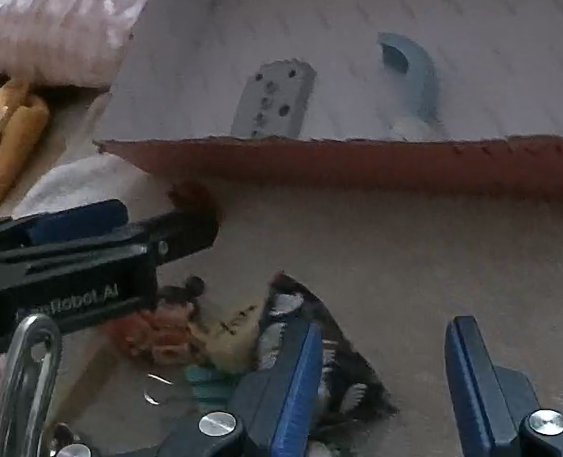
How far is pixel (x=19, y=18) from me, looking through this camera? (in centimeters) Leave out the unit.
49.7
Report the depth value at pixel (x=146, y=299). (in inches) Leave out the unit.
6.0
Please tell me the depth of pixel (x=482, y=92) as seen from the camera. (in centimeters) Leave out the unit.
19.9
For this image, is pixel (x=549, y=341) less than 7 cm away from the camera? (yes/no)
No
